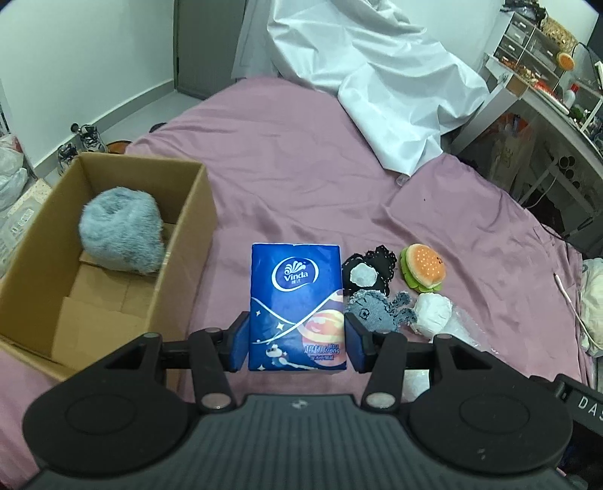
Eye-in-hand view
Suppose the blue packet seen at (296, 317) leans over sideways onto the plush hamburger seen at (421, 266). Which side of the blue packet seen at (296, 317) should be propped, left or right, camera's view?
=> right
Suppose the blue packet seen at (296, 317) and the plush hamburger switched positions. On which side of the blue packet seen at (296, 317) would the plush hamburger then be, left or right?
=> left
